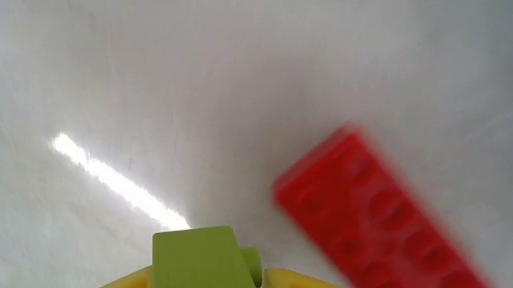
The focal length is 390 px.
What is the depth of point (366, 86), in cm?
12.2
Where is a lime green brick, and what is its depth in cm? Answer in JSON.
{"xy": [198, 285], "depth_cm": 6.9}
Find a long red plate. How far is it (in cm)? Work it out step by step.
Location: (384, 221)
Opposite edges: (345, 275), (423, 210)
Size in pixels = sqrt((423 - 345)**2 + (275 - 210)**2) = 102 px
Physical size ~ 2.8 cm
Depth = focal length * physical size / size in pixels = 390 * 2.8 / 102 = 10.7 cm
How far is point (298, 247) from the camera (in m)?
0.13
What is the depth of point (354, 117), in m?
0.12
